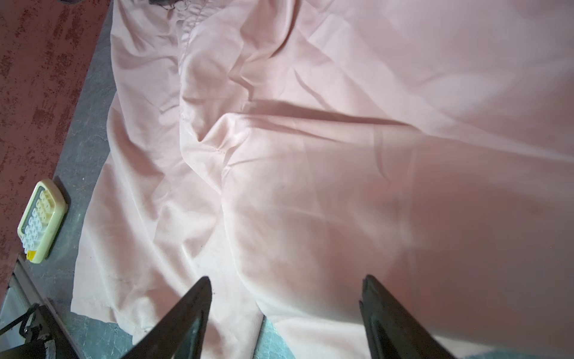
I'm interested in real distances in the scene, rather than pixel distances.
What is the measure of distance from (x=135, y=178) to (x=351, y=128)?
0.286 metres

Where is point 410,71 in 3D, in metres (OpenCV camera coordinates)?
(0.100, -0.076, 0.159)

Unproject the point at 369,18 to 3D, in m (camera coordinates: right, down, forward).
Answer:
(0.077, -0.129, 0.178)

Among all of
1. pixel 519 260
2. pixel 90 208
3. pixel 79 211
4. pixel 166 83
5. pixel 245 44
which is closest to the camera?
pixel 519 260

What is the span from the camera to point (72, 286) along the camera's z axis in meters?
0.348

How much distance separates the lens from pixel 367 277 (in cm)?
9.1

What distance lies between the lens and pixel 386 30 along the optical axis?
0.171 meters

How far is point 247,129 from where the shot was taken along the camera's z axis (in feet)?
0.592

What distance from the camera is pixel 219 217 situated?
210 mm

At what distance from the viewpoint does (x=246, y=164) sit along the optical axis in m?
0.178

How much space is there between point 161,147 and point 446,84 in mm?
320

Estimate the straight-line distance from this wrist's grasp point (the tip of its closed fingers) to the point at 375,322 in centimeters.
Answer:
4.1

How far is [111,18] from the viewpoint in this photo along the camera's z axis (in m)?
0.484

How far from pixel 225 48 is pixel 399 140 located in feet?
0.613

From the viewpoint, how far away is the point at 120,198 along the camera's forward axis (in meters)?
0.313

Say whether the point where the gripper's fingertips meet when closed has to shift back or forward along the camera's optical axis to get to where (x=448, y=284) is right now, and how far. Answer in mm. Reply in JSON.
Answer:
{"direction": "forward", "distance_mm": 38}

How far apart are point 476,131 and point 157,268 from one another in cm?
33.2

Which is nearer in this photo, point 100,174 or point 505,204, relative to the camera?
point 505,204

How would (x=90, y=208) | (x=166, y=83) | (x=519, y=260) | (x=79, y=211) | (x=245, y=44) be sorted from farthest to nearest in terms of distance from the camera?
1. (x=79, y=211)
2. (x=90, y=208)
3. (x=166, y=83)
4. (x=245, y=44)
5. (x=519, y=260)

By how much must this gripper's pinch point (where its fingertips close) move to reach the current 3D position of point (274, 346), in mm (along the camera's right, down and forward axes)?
(-6, 91, 83)

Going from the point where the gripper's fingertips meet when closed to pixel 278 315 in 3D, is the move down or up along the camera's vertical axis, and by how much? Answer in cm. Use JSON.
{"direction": "down", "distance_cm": 5.7}

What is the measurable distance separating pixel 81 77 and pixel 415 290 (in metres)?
0.795

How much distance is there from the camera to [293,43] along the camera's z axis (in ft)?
0.664

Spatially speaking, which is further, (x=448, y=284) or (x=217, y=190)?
(x=217, y=190)

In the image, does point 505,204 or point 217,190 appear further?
point 217,190

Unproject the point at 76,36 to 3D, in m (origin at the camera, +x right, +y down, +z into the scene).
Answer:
(-0.521, -0.323, 0.506)
